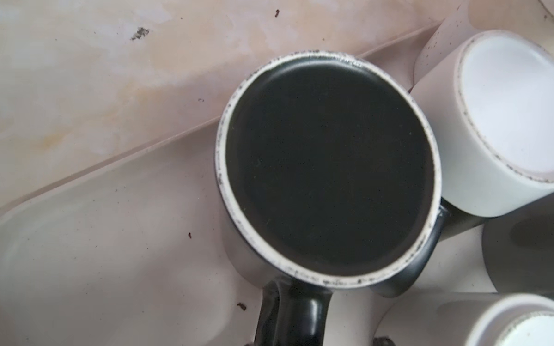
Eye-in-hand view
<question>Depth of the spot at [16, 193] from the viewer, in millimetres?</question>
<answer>181 millimetres</answer>
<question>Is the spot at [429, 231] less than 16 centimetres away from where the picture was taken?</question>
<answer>yes</answer>
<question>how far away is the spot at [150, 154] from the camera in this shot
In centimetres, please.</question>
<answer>18.9 centimetres</answer>
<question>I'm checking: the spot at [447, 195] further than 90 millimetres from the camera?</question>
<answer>yes</answer>
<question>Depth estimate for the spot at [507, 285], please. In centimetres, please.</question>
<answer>18.4 centimetres</answer>
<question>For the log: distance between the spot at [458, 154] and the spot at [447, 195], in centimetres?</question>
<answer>2.1 centimetres</answer>
